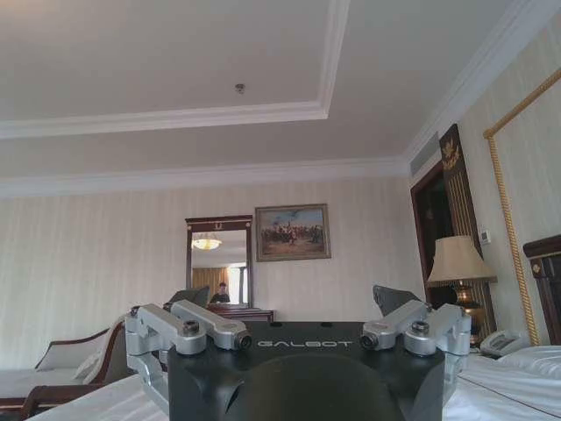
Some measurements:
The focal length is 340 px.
Find the distance between the point at x=433, y=123 and the camera.
1. 0.58 m
2. 3.05 m
3. 1.01 m
4. 1.75 m
2.
Find the distance between the point at x=501, y=162 and the camera.
1. 0.50 m
2. 2.15 m
3. 0.82 m
4. 1.32 m
2.
Find the distance between the point at x=132, y=199 and the camera.
1. 0.85 m
2. 2.33 m
3. 1.41 m
4. 3.86 m
4.
Find the distance between the point at x=216, y=153 and the camera.
1. 3.56 m
2. 2.11 m
1.
